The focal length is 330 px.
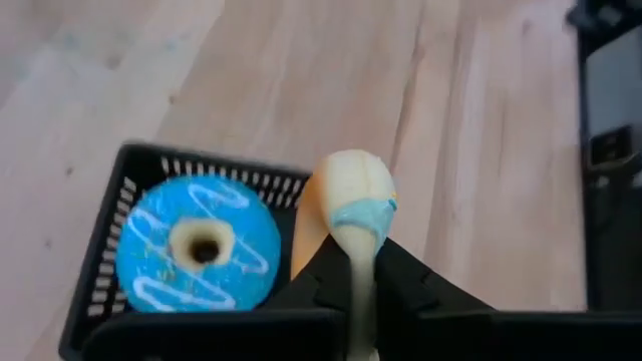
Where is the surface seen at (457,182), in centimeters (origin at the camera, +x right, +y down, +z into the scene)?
(13.1, -0.2, 31.7)

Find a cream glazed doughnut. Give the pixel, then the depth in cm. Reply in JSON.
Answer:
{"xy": [350, 196], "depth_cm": 9.3}

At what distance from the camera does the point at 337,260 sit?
0.265 feet

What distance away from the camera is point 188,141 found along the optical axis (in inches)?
9.79

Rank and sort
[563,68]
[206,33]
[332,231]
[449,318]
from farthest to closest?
1. [563,68]
2. [206,33]
3. [332,231]
4. [449,318]

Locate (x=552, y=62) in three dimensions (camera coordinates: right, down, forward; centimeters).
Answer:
(29.6, -15.8, 41.7)

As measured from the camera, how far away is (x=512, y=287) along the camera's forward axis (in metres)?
0.30

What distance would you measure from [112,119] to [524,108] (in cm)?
41.4

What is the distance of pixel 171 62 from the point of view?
26.2 centimetres

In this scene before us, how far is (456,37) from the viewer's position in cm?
37.3

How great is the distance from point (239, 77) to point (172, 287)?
0.18 m

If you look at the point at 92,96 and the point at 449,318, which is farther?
the point at 92,96

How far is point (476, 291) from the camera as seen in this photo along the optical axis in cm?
29.1

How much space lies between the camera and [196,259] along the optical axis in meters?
0.18

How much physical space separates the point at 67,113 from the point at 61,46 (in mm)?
55

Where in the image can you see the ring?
(355, 241)

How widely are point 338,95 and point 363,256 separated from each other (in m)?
0.24

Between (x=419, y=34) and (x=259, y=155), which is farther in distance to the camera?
(x=419, y=34)

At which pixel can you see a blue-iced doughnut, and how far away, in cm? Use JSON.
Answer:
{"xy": [199, 246], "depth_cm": 17.9}

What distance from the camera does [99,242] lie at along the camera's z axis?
0.17 m
